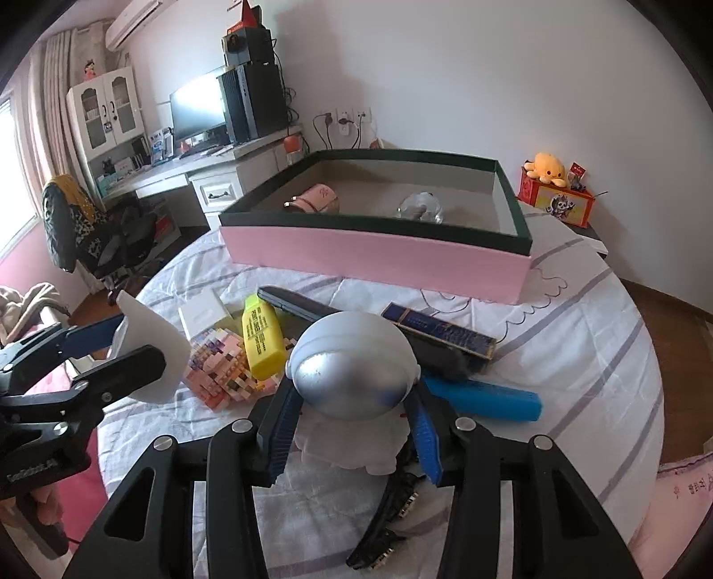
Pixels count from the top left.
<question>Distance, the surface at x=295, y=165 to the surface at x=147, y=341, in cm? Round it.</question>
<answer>My estimate is 31 cm.</answer>
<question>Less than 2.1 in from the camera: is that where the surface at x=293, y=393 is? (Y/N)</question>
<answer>N</answer>
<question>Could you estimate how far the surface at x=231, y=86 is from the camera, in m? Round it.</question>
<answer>Estimated at 0.79 m.</answer>
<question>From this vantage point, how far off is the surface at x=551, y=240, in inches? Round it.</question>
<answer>10 in, roughly.</answer>
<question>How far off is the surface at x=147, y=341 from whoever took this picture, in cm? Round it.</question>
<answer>11 cm, roughly.</answer>
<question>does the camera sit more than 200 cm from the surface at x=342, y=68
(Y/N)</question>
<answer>N</answer>
